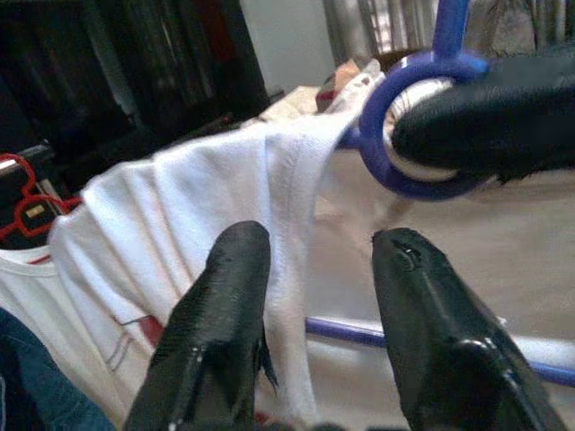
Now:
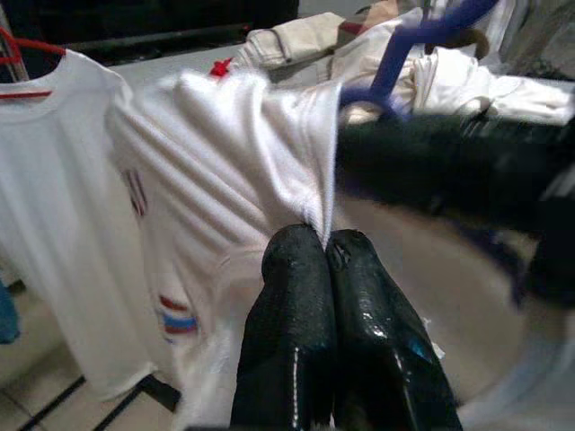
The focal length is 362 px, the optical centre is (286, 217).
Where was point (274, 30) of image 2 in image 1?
[262, 117]
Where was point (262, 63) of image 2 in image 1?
hidden
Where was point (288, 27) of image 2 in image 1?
[273, 111]
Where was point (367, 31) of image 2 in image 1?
[340, 93]
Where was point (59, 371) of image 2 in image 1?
out of view
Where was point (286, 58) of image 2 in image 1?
hidden
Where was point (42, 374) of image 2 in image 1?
out of view
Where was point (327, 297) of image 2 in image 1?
on the gripper
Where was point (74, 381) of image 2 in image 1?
out of view
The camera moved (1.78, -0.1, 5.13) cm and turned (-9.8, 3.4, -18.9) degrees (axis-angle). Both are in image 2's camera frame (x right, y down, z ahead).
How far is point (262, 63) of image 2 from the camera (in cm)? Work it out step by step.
In image 1: hidden, so can't triangulate
Depth ≈ 64.6 cm
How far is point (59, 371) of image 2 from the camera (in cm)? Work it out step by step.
In image 1: out of view, so can't triangulate
Depth ≈ 93.8 cm
